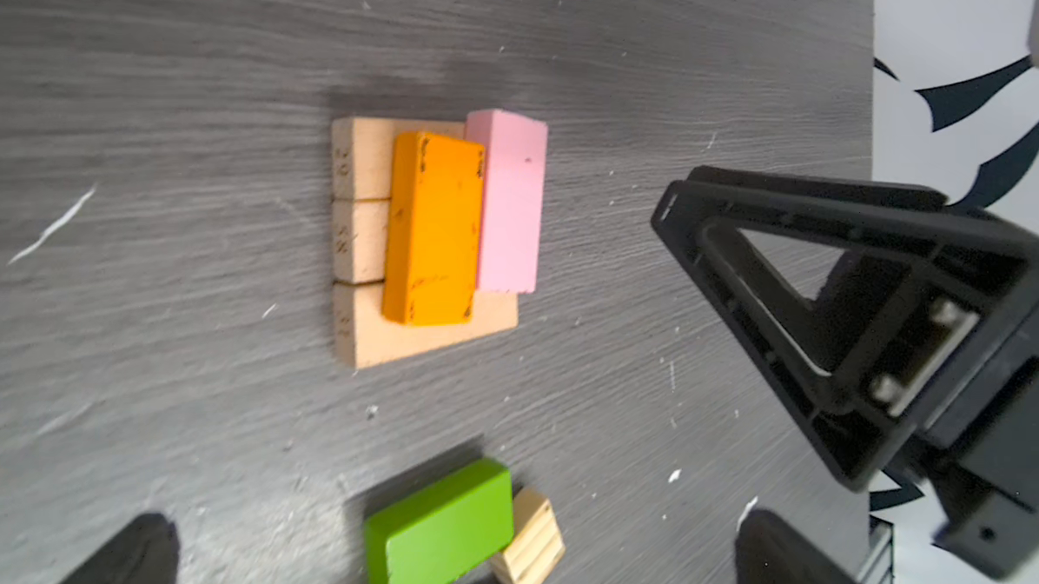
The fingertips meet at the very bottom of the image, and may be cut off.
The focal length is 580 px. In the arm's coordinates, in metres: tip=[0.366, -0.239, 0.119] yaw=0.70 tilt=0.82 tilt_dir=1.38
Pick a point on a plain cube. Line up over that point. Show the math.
Plain cube: pixel (532, 544)
Spot straight below the gripper: (218, 405)
Offset right in the picture ≈ 0.124 m
Offset up in the picture ≈ -0.075 m
Picture right, in the arm's axes = (cos(yaw), sin(yaw)) = (cos(0.70), sin(0.70)) = (0.765, 0.644)
Picture up, in the arm's axes = (-sin(yaw), cos(yaw)) = (-0.644, 0.765)
Move = offset right × picture right + offset up × picture up = 0.124 × (0.765, 0.644) + (-0.075) × (-0.644, 0.765) = (0.143, 0.022) m
Goal = tip + move = (0.366, -0.239) + (0.143, 0.022) = (0.509, -0.217) m
Length of the move = √(0.143² + 0.022²) = 0.145 m
Lined up before moving (within 0.02 m)? 0.145 ≥ 0.02, so no
